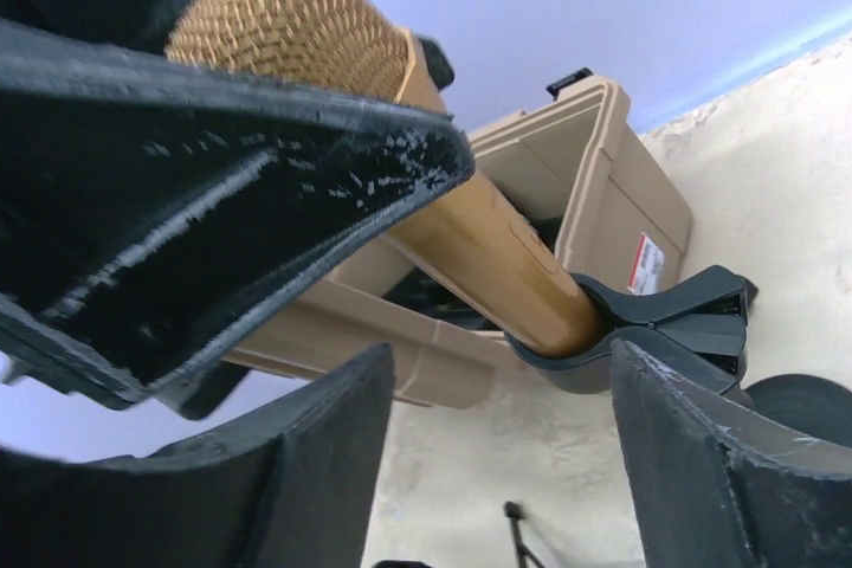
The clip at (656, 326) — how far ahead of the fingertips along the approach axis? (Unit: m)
Roughly 0.041 metres
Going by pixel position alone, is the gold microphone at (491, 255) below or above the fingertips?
Above
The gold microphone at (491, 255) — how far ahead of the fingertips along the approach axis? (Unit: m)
Roughly 0.028 metres
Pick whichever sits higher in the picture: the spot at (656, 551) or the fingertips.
The fingertips
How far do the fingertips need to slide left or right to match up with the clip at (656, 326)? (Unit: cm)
5.9 centimetres to the right
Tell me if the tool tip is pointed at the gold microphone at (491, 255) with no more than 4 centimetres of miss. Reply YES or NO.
YES
